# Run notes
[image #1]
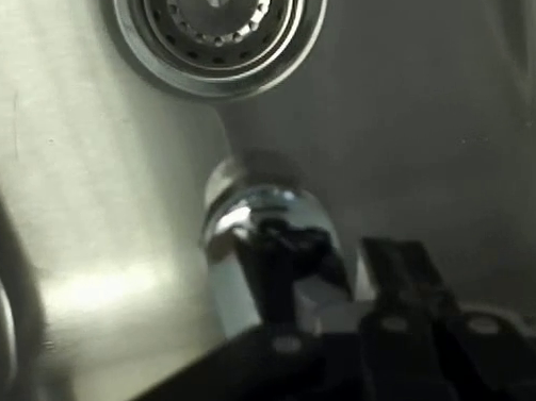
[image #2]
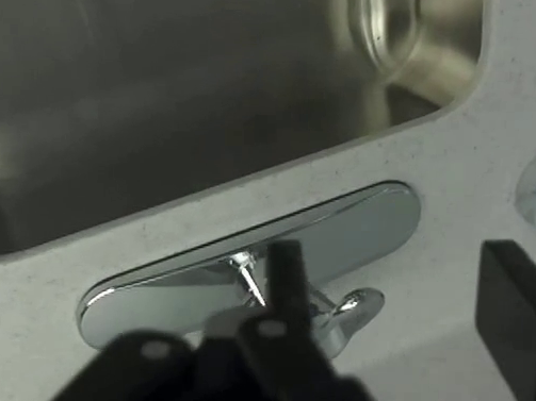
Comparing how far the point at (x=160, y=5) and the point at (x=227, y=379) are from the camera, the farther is the point at (x=160, y=5).
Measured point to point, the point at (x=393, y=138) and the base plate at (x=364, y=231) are 2.8 inches apart.
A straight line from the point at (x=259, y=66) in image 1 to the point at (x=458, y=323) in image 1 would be 13.0 inches long.
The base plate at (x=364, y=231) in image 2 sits 22.4 inches from the camera.
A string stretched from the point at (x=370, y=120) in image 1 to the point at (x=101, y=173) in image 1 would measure 6.2 inches.
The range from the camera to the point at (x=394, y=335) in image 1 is 4.9 inches.
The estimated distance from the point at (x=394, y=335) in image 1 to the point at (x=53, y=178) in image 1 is 13.8 inches.
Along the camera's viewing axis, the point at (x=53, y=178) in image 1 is 17.4 inches out.
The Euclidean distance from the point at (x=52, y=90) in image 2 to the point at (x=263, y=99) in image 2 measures 6.9 inches.
